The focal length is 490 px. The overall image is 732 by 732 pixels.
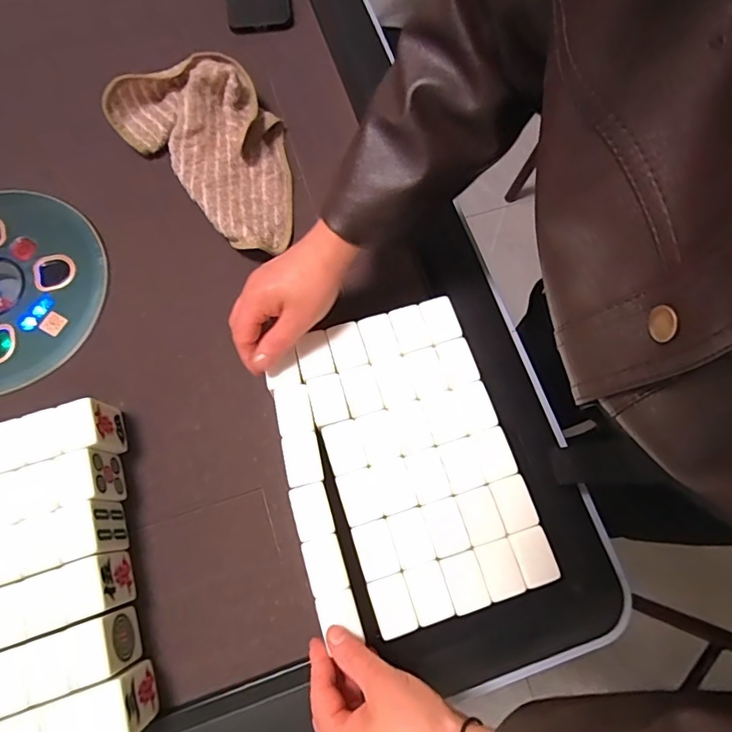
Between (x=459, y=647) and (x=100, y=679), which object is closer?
(x=100, y=679)

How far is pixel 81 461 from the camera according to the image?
0.414 meters

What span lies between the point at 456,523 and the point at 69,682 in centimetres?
31.6

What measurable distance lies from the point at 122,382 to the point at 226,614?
243 mm

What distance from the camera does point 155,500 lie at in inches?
18.16

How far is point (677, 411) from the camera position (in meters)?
0.206

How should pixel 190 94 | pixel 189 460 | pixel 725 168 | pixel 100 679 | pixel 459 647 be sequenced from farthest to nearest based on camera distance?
1. pixel 190 94
2. pixel 189 460
3. pixel 459 647
4. pixel 100 679
5. pixel 725 168

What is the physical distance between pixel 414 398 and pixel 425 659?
8.60 inches

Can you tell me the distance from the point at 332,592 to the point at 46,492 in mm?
248

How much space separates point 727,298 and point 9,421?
0.499 metres

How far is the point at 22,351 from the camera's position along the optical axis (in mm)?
502

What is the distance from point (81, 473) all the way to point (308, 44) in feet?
2.113

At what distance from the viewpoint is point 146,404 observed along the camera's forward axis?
48.6 cm

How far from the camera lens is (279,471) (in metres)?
0.465

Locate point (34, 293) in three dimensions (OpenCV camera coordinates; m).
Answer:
(-0.357, -0.078, 0.529)

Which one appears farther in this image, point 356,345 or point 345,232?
point 356,345

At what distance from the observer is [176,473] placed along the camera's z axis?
468mm

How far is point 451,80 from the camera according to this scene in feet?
1.105

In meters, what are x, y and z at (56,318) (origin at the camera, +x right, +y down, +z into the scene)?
(-0.324, -0.050, 0.514)

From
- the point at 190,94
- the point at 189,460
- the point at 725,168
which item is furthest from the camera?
the point at 190,94

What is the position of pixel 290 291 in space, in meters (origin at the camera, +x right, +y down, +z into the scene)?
(-0.061, -0.060, 0.399)

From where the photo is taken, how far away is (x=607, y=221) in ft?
0.714
